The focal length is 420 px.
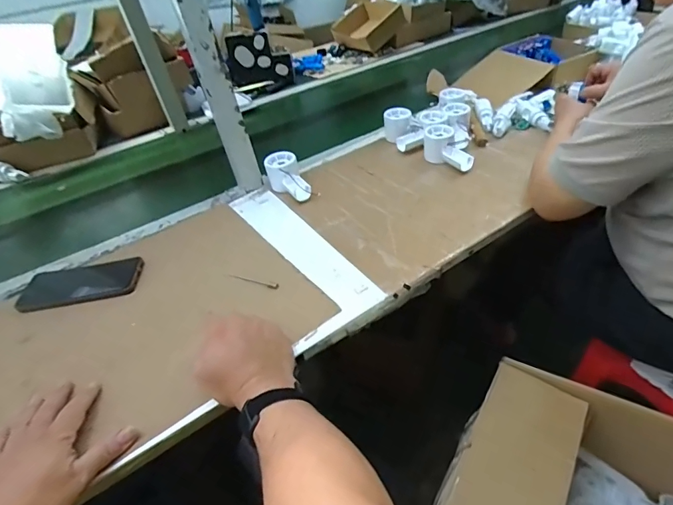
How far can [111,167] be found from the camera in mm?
1093

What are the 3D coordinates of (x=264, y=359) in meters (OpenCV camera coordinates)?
(-0.077, 0.119, 0.469)

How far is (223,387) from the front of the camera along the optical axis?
0.453m

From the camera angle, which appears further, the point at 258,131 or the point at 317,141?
the point at 317,141

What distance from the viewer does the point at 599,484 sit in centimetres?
77.5

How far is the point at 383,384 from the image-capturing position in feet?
3.975

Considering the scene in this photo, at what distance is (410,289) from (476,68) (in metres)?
0.784

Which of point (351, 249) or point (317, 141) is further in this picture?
point (317, 141)

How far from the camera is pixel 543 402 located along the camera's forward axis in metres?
0.687

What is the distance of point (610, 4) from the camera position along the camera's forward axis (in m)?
1.212

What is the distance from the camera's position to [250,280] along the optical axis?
2.094 ft

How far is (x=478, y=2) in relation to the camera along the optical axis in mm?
1570

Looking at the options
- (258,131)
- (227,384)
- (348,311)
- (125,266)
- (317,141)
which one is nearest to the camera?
(227,384)

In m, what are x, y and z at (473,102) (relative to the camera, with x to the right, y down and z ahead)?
(0.317, -0.344, 0.930)

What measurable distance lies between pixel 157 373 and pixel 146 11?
85.9 cm

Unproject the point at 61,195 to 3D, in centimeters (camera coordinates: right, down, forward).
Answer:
(-62.4, -13.1, 101.9)

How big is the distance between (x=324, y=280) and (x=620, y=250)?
0.471 m

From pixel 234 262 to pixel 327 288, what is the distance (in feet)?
0.565

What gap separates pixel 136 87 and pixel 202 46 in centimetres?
63.5

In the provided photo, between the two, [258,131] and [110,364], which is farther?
[258,131]

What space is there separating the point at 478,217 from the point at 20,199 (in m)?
1.022

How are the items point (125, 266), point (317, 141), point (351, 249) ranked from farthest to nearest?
point (317, 141) > point (125, 266) > point (351, 249)

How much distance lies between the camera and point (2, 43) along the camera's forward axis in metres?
1.075
